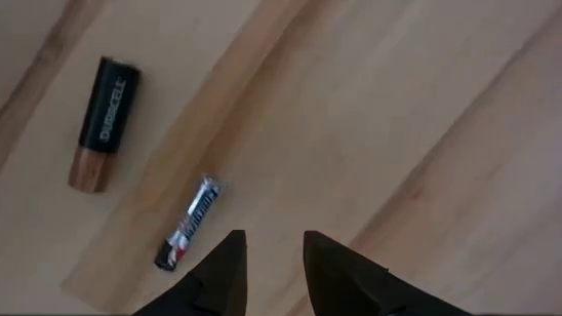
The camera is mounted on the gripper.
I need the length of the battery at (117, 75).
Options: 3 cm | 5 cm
5 cm
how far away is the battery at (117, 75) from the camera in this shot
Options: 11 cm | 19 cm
11 cm
